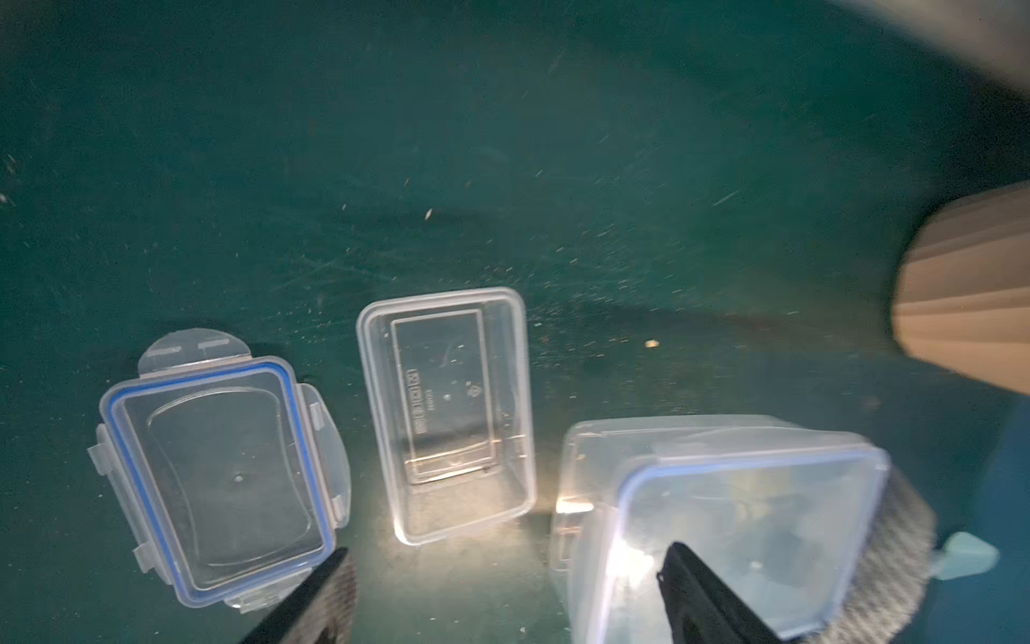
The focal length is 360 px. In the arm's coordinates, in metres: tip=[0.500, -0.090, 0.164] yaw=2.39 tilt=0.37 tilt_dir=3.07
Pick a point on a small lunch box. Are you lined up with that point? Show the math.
Small lunch box: at (446, 412)
Spot straight below the gripper: (442, 377)
Gap right in the picture ≈ 0.001 m
Gap up in the picture ≈ -0.022 m
Picture right, in the arm's axes = (cos(yaw), sin(yaw)) = (cos(2.39), sin(2.39)) = (-0.731, 0.683)
Picture up, in the arm's axes = (-sin(yaw), cos(yaw)) = (-0.683, -0.731)
Move = gap right × picture right + gap up × picture up = 0.001 × (-0.731, 0.683) + (-0.022) × (-0.683, -0.731) = (0.014, 0.017) m
New position = tip + move = (0.500, -0.090) + (0.014, 0.017) = (0.514, -0.073) m
Length of the move = √(0.014² + 0.017²) = 0.022 m
Lined up (within 0.02 m)? 0.022 ≥ 0.02, so no
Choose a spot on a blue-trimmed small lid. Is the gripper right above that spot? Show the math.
Blue-trimmed small lid: at (218, 479)
Spot straight below the gripper: (442, 377)
Gap right in the picture ≈ -0.132 m
Gap up in the picture ≈ -0.045 m
Picture right, in the arm's axes = (cos(yaw), sin(yaw)) = (cos(2.39), sin(2.39)) = (-0.731, 0.683)
Picture up, in the arm's axes = (-sin(yaw), cos(yaw)) = (-0.683, -0.731)
Move = gap right × picture right + gap up × picture up = -0.132 × (-0.731, 0.683) + (-0.045) × (-0.683, -0.731) = (0.127, -0.057) m
New position = tip + move = (0.500, -0.090) + (0.127, -0.057) = (0.627, -0.147) m
Length of the move = √(0.127² + (-0.057)²) = 0.139 m
Lined up (within 0.02 m)? 0.139 ≥ 0.02, so no
